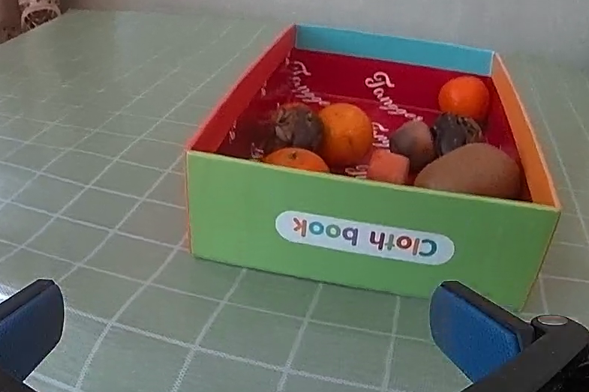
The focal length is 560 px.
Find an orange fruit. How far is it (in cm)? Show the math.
Pixel: (347, 142)
Edges: (323, 136), (373, 134)
Apparent span = √((373 - 323)² + (136 - 134)²) = 50 px
Real span ≈ 3.1 cm
Distance = focal length · real span / apparent span = 560 · 3.1 / 50 = 34.7 cm
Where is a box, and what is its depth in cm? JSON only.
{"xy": [359, 233], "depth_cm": 23.3}
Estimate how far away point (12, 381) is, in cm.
7.4
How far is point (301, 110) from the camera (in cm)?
33.0
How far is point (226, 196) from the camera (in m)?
0.244
